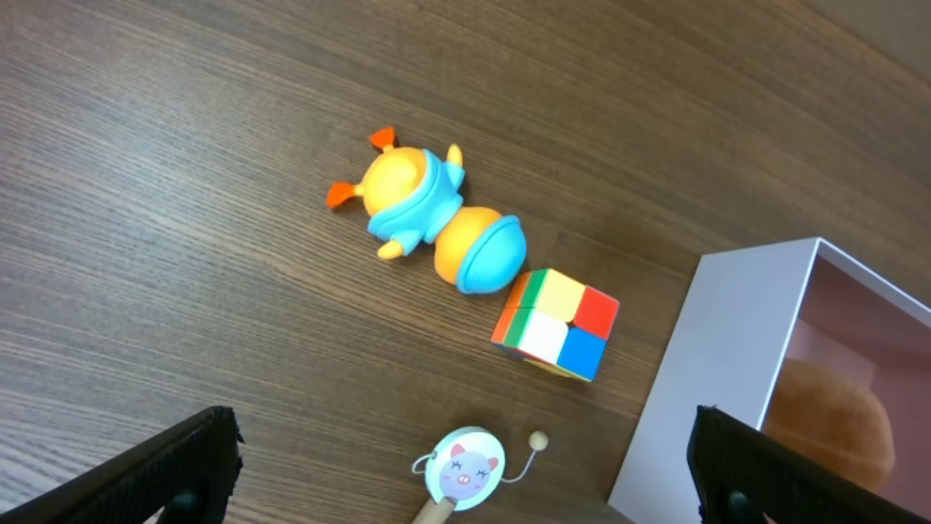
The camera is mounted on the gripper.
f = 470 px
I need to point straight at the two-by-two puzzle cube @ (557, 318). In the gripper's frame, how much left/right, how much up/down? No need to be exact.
5 cm to the right / 7 cm down
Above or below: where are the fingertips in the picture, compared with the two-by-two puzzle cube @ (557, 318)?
Below
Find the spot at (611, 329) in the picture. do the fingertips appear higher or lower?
Lower
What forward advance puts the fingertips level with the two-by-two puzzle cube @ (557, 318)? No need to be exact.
About 15 cm
